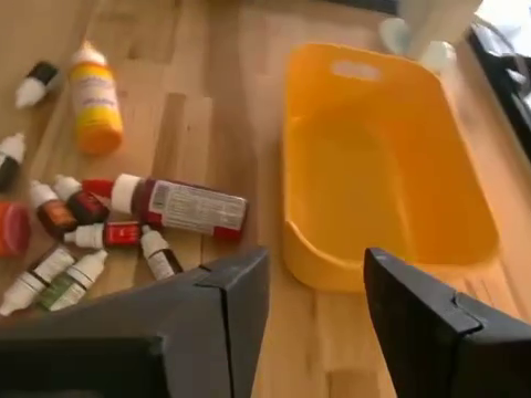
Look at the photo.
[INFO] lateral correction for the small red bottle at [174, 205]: Left.
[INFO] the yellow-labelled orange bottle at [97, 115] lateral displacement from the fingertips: Left 15.5 cm.
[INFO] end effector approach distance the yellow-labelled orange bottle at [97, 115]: 17.8 cm.
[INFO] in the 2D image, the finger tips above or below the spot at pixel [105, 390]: Above.
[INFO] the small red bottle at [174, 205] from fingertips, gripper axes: Left 9.0 cm, down 3.5 cm, forward 13.6 cm.
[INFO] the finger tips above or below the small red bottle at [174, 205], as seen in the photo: Below.
